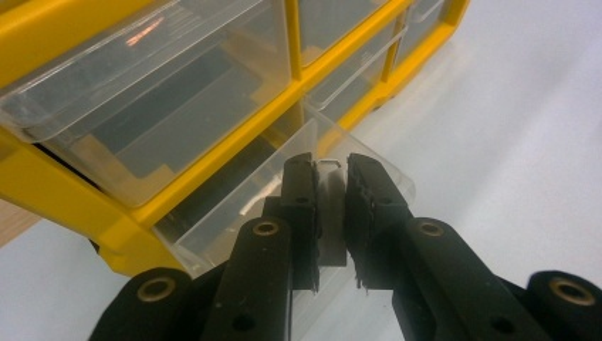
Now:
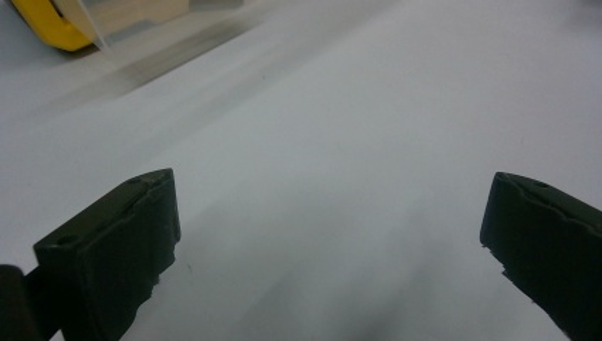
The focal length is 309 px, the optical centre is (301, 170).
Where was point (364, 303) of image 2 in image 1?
out of view
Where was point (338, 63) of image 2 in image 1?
hidden
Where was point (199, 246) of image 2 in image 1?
out of view
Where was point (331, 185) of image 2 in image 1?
out of view
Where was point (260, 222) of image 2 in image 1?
out of view
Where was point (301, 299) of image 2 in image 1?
out of view
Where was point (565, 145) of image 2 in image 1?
out of view
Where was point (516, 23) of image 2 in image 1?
out of view
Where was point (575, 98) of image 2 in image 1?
out of view
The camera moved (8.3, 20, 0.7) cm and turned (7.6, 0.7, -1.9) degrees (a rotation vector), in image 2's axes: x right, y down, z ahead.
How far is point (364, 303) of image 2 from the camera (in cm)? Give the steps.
Match in image 1: out of view, so can't triangulate
Estimated depth ≈ 12.5 cm
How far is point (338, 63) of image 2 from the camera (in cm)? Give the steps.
Match in image 1: hidden, so can't triangulate
Estimated depth ≈ 22.1 cm
